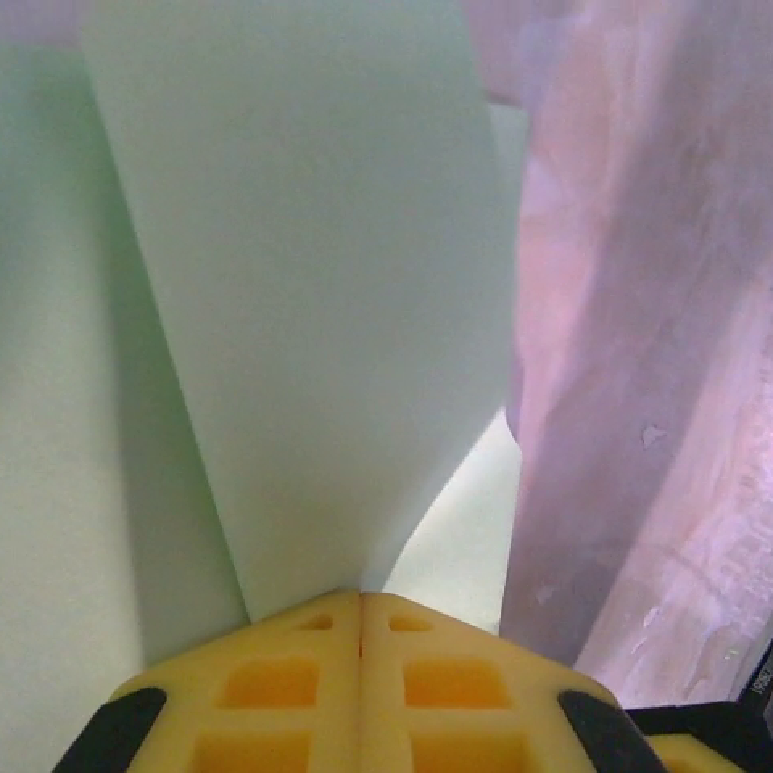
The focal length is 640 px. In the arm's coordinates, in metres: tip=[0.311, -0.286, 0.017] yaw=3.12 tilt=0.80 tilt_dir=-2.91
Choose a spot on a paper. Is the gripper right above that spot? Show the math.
Paper: at (303, 145)
Going straight down, the gripper lands at: (350, 617)
Error right in the image ≈ -0.008 m
Error up in the image ≈ 0.066 m
Image right, in the arm's axes = (cos(yaw), sin(yaw)) = (cos(3.12), sin(3.12)) = (-1.000, 0.022)
Image up, in the arm's axes = (-sin(yaw), cos(yaw)) = (-0.022, -1.000)
Move = error right × image right + error up × image up = -0.008 × (-1.000, 0.022) + 0.066 × (-0.022, -1.000) = (0.007, -0.066) m
New position = tip + move = (0.311, -0.286) + (0.007, -0.066) = (0.318, -0.352) m
Distance to move = √(0.007² + (-0.066)²) = 0.066 m
Lined up (within 0.02 m)? 0.066 ≥ 0.02, so no
